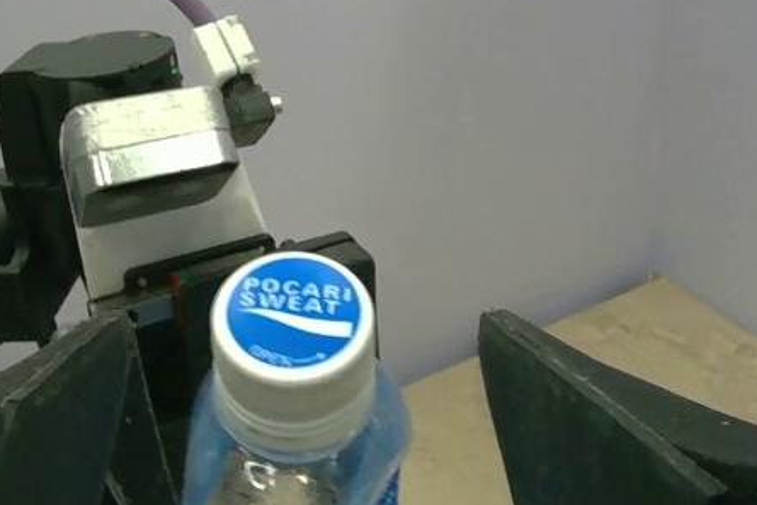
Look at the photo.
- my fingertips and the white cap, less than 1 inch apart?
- Yes
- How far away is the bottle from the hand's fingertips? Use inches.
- The Euclidean distance from the gripper fingertips to the bottle is 0.8 inches.
